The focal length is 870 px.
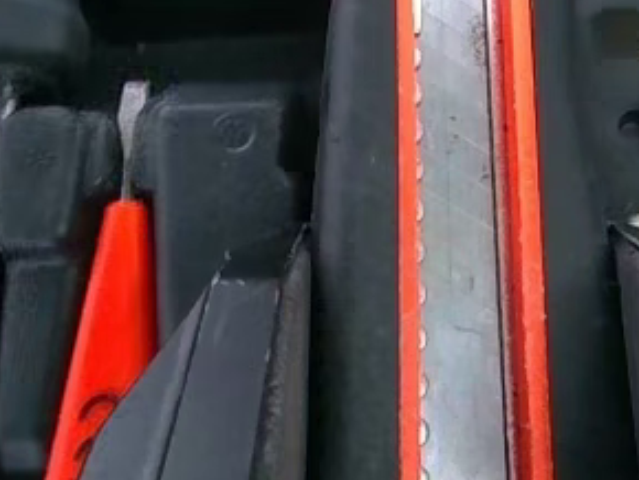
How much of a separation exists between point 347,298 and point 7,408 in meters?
0.054

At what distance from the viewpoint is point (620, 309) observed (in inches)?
3.39

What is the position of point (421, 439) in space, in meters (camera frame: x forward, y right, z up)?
(0.086, 0.010, -0.020)

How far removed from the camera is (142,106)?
0.128m

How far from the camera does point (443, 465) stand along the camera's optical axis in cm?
8.5

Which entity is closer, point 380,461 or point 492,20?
point 380,461

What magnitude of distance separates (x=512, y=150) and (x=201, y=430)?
4.9 centimetres

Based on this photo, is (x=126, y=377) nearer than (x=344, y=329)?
No

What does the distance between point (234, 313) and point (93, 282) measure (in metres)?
0.049

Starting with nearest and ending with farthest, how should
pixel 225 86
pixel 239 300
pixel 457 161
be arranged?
pixel 239 300, pixel 457 161, pixel 225 86

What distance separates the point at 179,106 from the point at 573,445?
71 mm

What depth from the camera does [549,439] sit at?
82 millimetres

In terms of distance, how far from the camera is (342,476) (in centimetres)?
7.9

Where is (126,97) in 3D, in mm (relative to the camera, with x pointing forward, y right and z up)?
(129, -28, 21)

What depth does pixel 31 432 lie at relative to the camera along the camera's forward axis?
0.114 m

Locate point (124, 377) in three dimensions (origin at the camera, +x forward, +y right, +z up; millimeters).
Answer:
(112, -24, -17)

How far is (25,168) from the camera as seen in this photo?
122 mm

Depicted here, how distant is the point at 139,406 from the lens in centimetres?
6.7

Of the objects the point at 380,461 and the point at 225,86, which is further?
the point at 225,86

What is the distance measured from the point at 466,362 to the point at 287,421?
2.6 cm

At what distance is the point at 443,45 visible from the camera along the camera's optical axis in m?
0.101

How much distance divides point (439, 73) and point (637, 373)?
4.1 cm

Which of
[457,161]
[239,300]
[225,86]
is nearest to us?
[239,300]
